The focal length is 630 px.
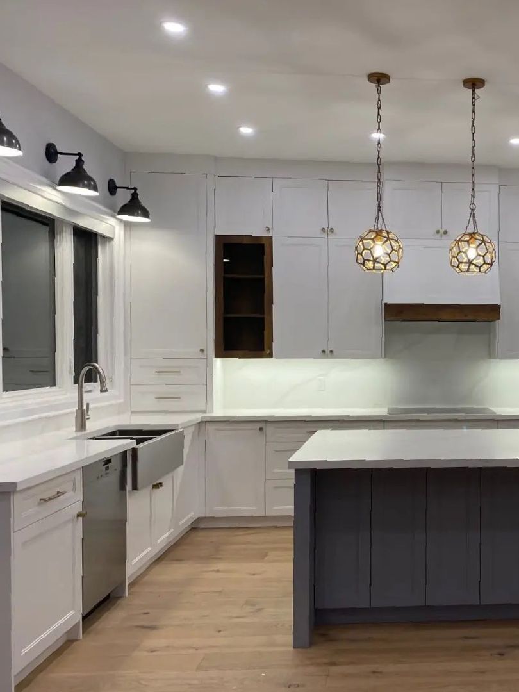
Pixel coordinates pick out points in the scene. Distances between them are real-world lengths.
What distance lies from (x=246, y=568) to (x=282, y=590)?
0.44 meters

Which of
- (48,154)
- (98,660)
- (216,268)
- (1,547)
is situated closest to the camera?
(1,547)

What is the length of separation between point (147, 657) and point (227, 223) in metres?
3.27

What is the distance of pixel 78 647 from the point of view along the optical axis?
2840 mm

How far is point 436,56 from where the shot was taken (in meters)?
3.18

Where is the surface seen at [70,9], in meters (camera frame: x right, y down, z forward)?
(-0.83, -1.48, 2.78)

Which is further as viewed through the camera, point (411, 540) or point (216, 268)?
point (216, 268)

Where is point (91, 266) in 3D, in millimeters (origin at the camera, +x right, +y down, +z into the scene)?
(-1254, -590, 4695)

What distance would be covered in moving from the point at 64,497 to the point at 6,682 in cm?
71

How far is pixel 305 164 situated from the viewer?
5.09 meters

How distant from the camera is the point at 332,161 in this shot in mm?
5090

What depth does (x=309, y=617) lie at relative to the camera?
2.80m

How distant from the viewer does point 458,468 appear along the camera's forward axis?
119 inches

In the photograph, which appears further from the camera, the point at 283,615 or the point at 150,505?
the point at 150,505

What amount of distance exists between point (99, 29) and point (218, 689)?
293cm

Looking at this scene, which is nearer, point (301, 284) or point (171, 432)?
point (171, 432)

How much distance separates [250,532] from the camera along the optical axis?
4750 mm

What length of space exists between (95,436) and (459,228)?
3.33 meters

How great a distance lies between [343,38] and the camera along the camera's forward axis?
9.88ft

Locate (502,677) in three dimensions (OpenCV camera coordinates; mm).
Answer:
(982, 1343, 2551)

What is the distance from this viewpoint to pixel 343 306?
16.8 feet

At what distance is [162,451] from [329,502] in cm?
133

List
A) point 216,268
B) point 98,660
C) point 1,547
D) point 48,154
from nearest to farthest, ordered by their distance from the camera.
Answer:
point 1,547, point 98,660, point 48,154, point 216,268
